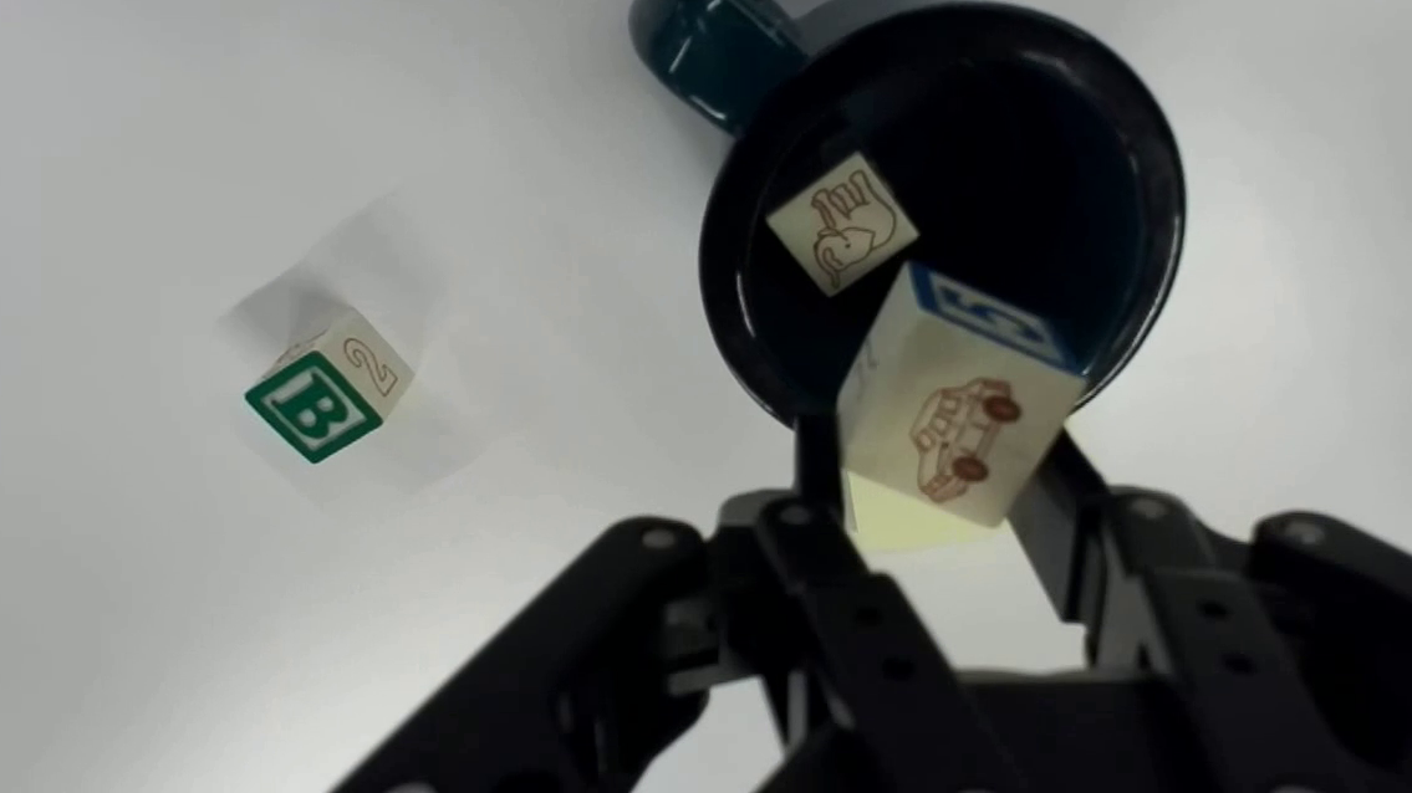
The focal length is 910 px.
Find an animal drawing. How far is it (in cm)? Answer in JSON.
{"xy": [844, 224], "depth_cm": 23.6}
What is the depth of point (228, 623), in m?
0.357
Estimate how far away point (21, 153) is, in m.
0.271
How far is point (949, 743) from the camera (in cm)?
7.6
